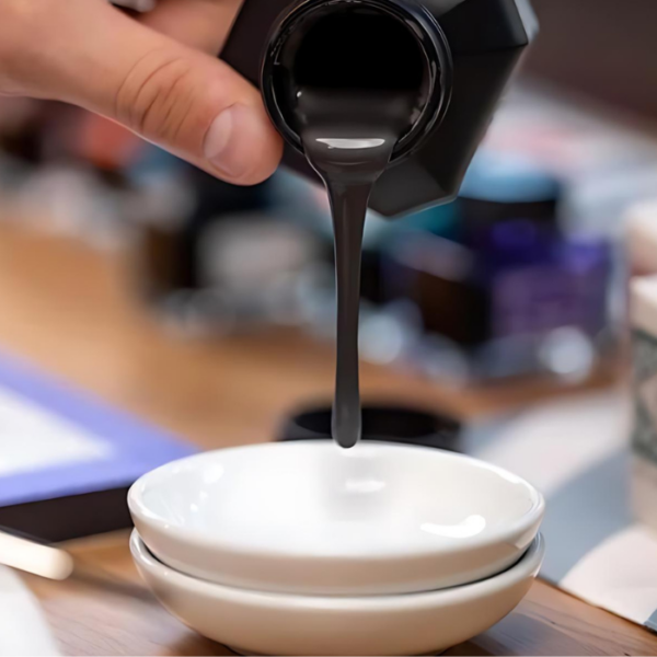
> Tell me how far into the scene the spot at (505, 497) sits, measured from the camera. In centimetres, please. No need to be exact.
37 centimetres
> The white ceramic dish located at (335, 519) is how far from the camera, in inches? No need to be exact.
15 inches
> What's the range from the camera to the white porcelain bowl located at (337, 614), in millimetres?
331 millimetres
